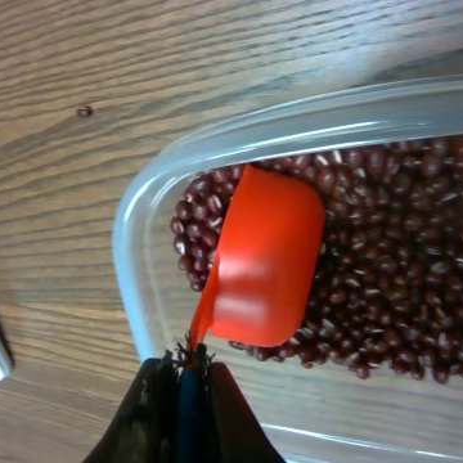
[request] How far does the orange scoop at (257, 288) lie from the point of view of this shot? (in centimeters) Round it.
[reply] 13 centimeters from the camera.
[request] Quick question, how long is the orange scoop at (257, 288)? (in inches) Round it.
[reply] Estimated 2 inches.
